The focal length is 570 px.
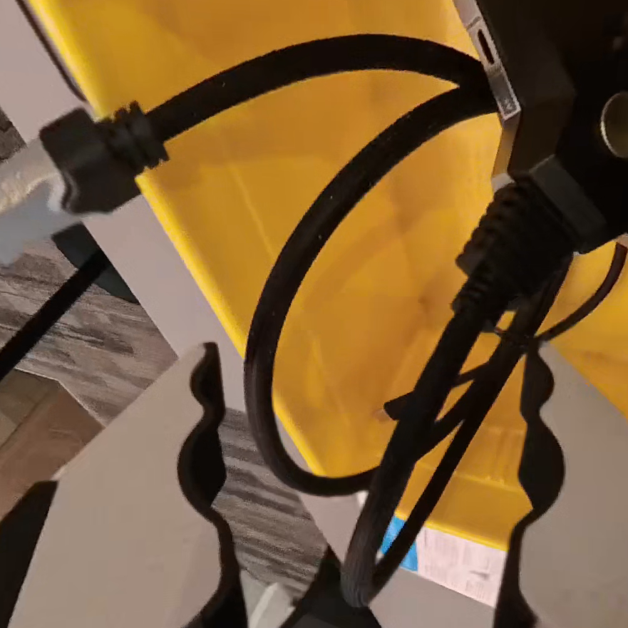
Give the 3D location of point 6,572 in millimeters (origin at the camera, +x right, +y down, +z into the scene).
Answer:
(-40, 34, 75)

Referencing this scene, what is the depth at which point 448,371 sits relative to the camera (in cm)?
12.5

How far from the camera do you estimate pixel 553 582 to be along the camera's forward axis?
0.215 feet

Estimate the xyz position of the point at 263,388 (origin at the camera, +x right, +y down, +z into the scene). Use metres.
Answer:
(-0.012, 0.021, 0.151)

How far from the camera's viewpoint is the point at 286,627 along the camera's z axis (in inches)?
44.22

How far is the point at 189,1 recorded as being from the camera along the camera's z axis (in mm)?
154

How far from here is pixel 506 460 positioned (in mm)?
239

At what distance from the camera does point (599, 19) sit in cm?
13.1

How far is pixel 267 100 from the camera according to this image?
0.18 metres

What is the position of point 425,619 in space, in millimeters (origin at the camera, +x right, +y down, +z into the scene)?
(176, 482, 824)

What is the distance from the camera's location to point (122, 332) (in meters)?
2.25

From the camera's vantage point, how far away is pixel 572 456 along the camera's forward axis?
8.7 cm
